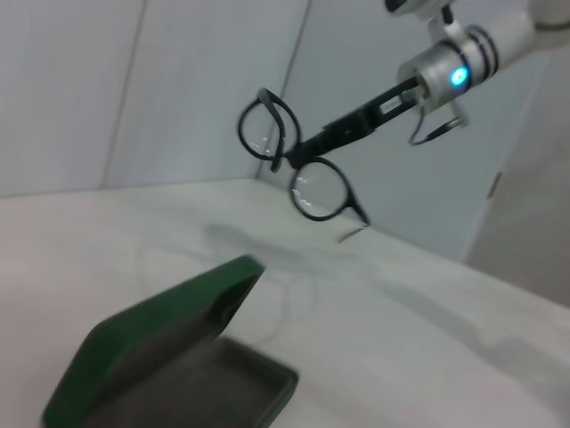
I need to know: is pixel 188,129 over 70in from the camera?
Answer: no
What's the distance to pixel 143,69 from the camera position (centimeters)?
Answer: 63.7cm
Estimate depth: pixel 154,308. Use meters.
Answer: 0.257m
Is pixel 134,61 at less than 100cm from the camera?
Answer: yes
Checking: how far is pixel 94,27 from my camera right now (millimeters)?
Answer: 552mm
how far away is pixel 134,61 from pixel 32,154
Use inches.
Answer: 6.2in
